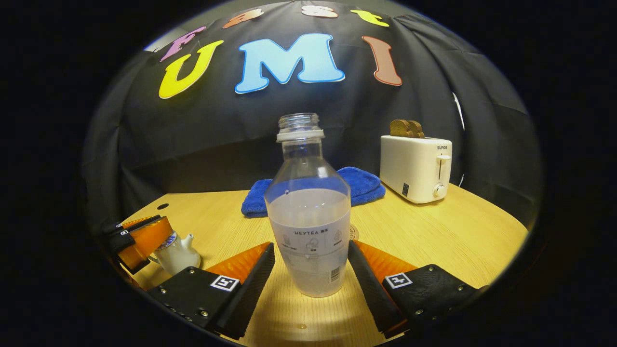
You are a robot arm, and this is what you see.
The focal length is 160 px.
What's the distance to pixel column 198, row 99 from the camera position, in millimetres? Looks like 363 millimetres.
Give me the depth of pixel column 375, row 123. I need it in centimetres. It's roughly 45 centimetres from the lens.
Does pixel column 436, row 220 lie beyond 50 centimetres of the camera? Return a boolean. False
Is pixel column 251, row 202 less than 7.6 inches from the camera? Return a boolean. False
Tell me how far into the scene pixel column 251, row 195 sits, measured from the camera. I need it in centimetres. I'd estimate 35 centimetres.
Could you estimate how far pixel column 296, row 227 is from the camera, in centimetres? I'd say 9 centimetres.
